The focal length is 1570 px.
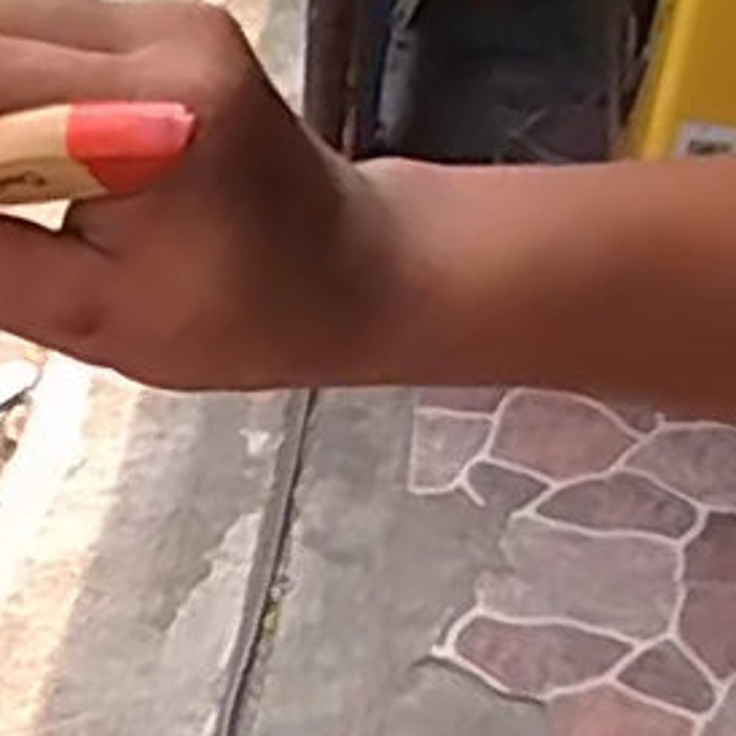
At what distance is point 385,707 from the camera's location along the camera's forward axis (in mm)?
1673

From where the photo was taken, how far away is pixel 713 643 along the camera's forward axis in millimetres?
1733

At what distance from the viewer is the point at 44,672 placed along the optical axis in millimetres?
1805

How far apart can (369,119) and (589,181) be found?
7.353 ft

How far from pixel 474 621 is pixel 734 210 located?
55.48 inches

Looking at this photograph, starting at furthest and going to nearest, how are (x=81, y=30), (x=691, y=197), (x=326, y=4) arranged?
(x=326, y=4) > (x=691, y=197) > (x=81, y=30)

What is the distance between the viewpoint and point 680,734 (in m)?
1.63

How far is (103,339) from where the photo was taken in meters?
0.31

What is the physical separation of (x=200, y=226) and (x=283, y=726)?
1420mm

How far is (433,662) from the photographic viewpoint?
1.71 meters

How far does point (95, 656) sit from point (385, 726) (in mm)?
372

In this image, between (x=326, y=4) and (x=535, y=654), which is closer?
(x=535, y=654)

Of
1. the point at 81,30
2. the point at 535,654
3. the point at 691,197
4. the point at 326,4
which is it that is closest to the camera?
the point at 81,30

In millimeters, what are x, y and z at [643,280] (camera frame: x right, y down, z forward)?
(61, -20, 362)

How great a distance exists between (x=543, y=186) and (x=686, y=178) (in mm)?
32

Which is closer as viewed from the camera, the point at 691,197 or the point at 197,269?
the point at 197,269

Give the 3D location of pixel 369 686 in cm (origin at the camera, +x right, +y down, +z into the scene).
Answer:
(0.0, 34.0, 169.2)

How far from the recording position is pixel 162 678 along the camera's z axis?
5.757 feet

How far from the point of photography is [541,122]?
247.4 cm

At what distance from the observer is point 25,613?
1.88 m

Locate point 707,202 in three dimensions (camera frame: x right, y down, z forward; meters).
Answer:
(0.076, -0.037, 0.364)

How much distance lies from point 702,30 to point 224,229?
5.217 ft
